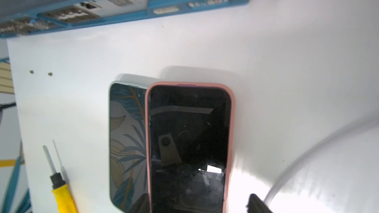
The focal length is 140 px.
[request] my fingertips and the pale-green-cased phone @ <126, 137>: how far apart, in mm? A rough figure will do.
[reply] The distance separating the pale-green-cased phone @ <126, 137> from the fingertips is 106 mm.
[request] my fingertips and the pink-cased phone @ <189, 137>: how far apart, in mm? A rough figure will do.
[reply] The distance separating the pink-cased phone @ <189, 137> from the fingertips is 44 mm.
